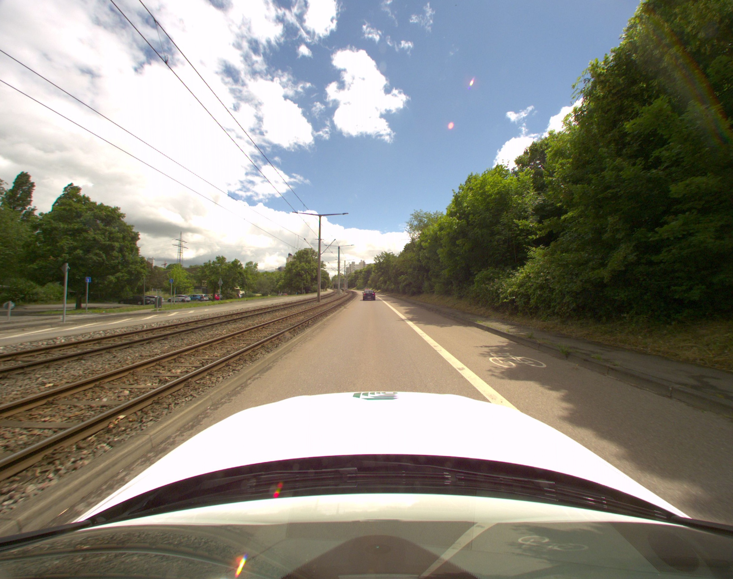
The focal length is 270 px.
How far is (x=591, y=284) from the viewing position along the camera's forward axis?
786 centimetres

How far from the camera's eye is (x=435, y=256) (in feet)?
88.4

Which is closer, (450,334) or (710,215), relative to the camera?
(710,215)

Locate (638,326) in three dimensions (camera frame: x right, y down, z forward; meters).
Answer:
(6.38, 0.91, 6.56)

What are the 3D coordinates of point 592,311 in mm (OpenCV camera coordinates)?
(6640, 714, 8230)

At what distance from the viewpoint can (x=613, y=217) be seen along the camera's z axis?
628cm

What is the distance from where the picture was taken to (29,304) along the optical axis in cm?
3506

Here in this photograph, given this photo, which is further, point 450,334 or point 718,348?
point 450,334

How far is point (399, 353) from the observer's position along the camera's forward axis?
6520 millimetres

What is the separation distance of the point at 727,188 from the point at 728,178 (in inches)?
30.8

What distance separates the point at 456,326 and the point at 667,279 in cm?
627

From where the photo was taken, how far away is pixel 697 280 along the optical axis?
18.1ft

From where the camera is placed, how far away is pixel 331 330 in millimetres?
10236

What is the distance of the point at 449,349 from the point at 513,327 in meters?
3.95

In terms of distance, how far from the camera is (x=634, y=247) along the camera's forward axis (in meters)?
6.09

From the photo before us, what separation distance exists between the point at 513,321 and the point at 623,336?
14.7ft

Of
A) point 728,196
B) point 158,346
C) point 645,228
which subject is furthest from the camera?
point 158,346

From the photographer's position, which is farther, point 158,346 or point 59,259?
point 59,259

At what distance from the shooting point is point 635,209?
6.54 meters

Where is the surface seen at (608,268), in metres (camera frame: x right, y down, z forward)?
(5.48, -0.44, 6.35)

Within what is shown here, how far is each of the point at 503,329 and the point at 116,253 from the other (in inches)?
1415

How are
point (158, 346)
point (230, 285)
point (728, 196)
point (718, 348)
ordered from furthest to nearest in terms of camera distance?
point (230, 285) → point (158, 346) → point (728, 196) → point (718, 348)

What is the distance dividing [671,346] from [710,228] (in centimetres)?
227
